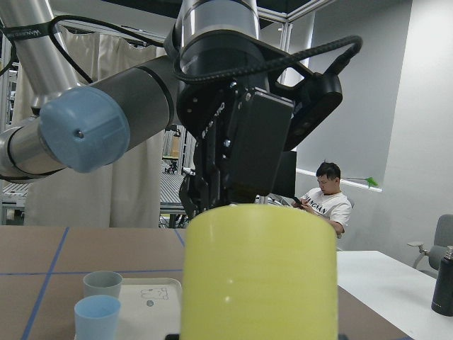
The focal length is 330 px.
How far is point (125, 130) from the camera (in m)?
0.357
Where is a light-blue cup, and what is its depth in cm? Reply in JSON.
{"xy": [96, 312], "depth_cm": 60.0}
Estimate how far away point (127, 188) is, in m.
1.858
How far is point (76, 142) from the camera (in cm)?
33.0
